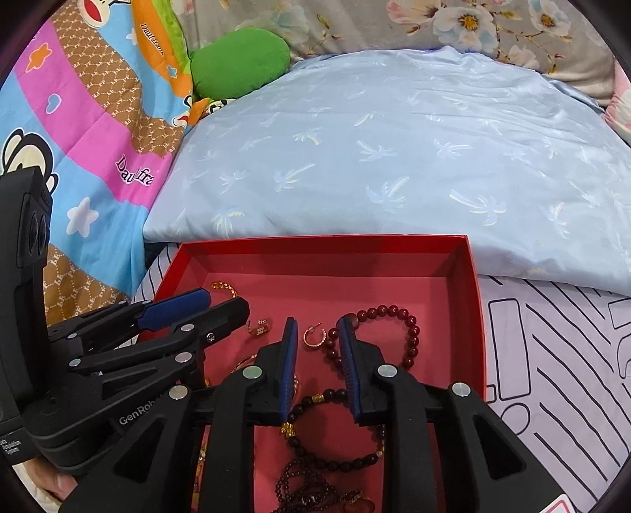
What's the depth of the point at x=392, y=107 in this frame, in inches?
about 11.3 in
What's the depth of the point at x=134, y=330 in this frame, in inches?
about 4.8 in
What's the depth of the point at x=439, y=433 in this frame, in inches?
about 2.2 in
